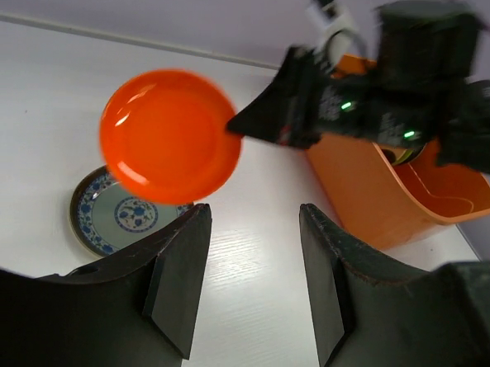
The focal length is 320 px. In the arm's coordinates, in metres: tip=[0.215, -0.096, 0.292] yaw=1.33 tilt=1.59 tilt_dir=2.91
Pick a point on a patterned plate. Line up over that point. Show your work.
Patterned plate: at (109, 218)
Spot straight below the gripper: (145, 342)
Offset right in the image: about -0.076 m
Offset up in the image: about 0.130 m
Image right, in the arm's axes = (cos(yaw), sin(yaw)) = (cos(1.33), sin(1.33)) = (0.238, 0.971)
Image up, in the arm's axes = (-sin(yaw), cos(yaw)) = (-0.971, 0.238)
Move = offset right * image right + offset up * image up = -0.076 * (0.238, 0.971) + 0.130 * (-0.971, 0.238) = (-0.144, -0.043) m
Goal = tip + move = (0.215, -0.096) + (-0.144, -0.043) = (0.071, -0.139) m
Length of the move = sqrt((-0.144)^2 + (-0.043)^2) = 0.150 m
Lined up to begin with (within 0.02 m)? 0.150 >= 0.02, so no
